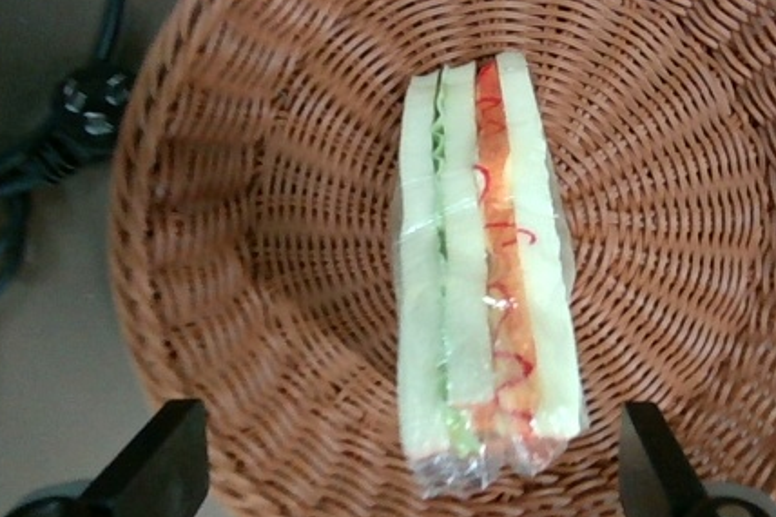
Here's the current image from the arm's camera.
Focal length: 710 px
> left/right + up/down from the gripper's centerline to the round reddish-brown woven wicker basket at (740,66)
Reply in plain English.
Correction is 12.2 cm to the right and 7.9 cm up.
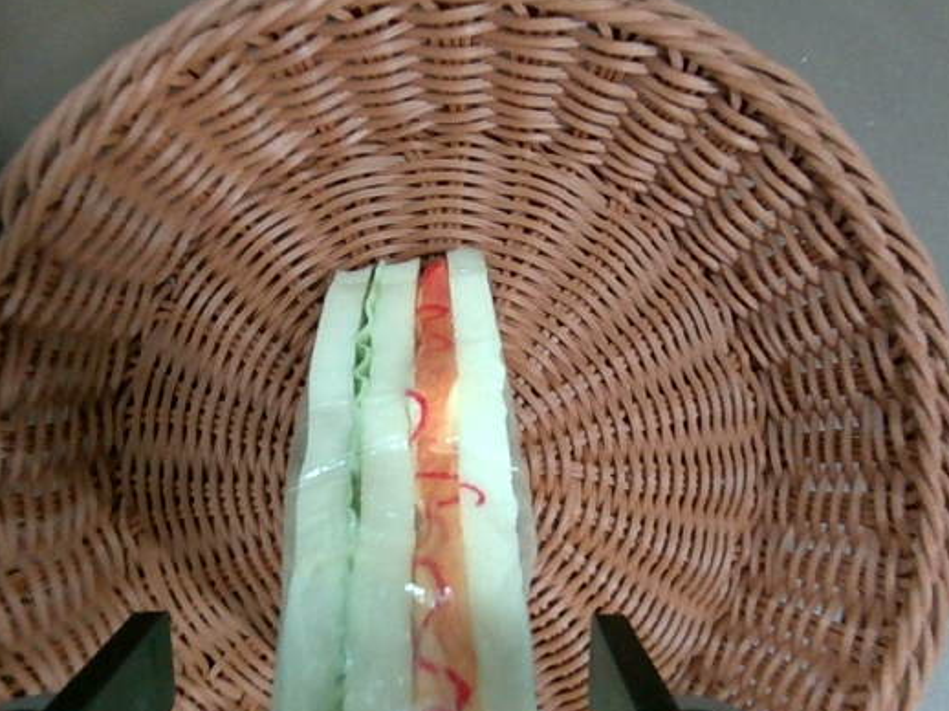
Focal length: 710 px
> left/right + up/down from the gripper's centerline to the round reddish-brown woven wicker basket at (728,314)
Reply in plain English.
Correction is 11.0 cm to the right and 6.6 cm up.
